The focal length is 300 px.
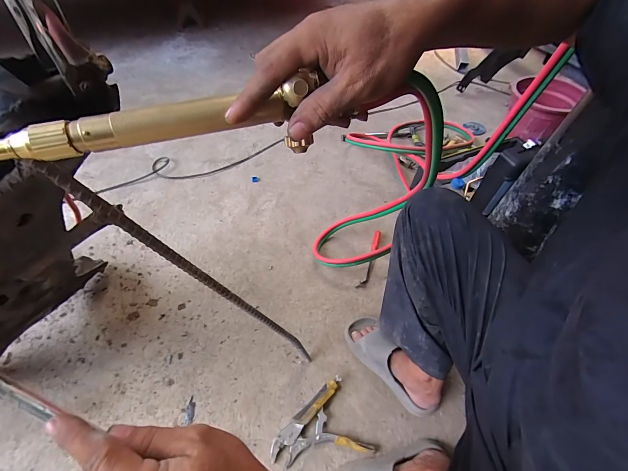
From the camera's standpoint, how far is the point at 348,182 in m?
1.177

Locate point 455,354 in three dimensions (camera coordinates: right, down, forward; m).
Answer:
(0.262, 0.221, 0.564)

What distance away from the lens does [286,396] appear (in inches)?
28.86

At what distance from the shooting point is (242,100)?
22.2 cm

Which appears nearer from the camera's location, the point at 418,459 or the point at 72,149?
the point at 72,149

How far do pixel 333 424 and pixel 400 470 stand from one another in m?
0.162

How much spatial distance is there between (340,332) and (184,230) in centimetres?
59.9

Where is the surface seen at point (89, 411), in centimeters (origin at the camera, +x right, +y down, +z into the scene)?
(-51.4, 40.4, 69.7)

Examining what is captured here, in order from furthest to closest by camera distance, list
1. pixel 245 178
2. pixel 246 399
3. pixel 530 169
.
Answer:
pixel 245 178 > pixel 246 399 > pixel 530 169

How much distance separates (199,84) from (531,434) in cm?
170.2

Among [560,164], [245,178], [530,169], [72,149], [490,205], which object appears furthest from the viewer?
[245,178]

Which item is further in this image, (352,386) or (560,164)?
(352,386)

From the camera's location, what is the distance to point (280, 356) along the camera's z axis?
784mm

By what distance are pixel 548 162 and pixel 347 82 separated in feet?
1.865

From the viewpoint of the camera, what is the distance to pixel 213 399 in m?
0.723

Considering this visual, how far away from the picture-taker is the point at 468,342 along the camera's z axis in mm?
539

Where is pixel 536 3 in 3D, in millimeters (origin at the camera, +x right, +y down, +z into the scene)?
(190, -198, 261)

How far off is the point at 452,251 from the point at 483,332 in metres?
0.147

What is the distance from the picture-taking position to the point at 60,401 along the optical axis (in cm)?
70.6

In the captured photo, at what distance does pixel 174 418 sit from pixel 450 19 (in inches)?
33.61

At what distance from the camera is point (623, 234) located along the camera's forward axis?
22.9cm

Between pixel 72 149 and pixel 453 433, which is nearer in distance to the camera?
pixel 72 149

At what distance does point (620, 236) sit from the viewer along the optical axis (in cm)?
23.1
